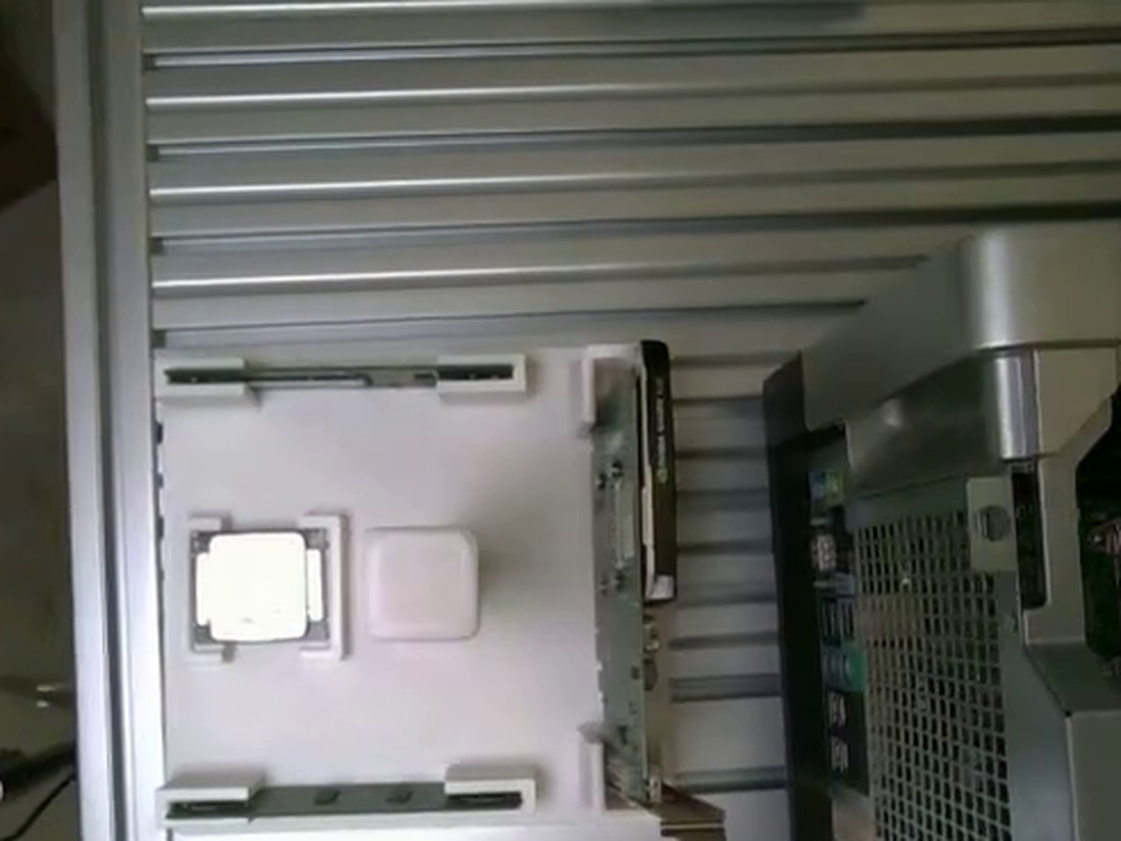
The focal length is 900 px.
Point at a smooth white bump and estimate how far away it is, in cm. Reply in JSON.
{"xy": [418, 584], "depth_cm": 22.7}
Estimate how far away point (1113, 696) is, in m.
0.213
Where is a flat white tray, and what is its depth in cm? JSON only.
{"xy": [379, 728], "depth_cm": 36.6}
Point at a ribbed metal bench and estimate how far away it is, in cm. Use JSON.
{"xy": [470, 181], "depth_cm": 38.7}
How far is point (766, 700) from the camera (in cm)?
38.1
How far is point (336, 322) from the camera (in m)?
0.383
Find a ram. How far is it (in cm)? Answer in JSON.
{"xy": [333, 801], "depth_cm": 35.1}
